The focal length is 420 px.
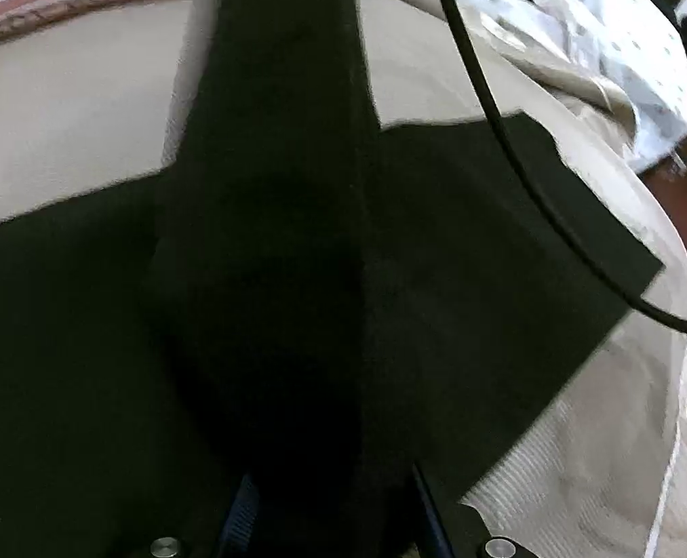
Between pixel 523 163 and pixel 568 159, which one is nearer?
pixel 523 163

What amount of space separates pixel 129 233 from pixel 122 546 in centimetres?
13.1

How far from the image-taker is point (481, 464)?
0.493ft

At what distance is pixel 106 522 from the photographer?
0.10 metres

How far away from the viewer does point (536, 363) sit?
190 mm

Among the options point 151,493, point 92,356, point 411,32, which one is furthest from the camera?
point 411,32

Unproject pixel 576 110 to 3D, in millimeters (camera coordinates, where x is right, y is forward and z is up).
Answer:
(394, 601, 310)

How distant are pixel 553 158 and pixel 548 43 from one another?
0.61 metres

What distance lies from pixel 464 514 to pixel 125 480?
0.355 ft

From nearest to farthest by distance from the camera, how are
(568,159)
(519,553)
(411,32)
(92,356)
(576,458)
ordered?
(519,553) < (92,356) < (576,458) < (568,159) < (411,32)

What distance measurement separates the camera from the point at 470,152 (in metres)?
0.29

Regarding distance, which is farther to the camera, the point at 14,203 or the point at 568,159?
the point at 568,159

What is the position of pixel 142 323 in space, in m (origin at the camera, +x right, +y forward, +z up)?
(-0.078, 0.149, -0.015)

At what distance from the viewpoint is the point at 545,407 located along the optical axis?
0.580 feet

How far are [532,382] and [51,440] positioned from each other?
20.8 centimetres

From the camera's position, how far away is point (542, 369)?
0.19m

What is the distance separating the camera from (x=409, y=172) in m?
0.25

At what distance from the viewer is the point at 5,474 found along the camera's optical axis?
0.10 m

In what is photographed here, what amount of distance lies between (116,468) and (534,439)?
17.3 cm

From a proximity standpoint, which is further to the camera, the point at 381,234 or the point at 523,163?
the point at 523,163

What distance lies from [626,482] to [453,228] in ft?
0.56

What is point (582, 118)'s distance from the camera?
597 mm

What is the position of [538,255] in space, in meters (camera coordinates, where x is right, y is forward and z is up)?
(0.120, 0.241, 0.018)
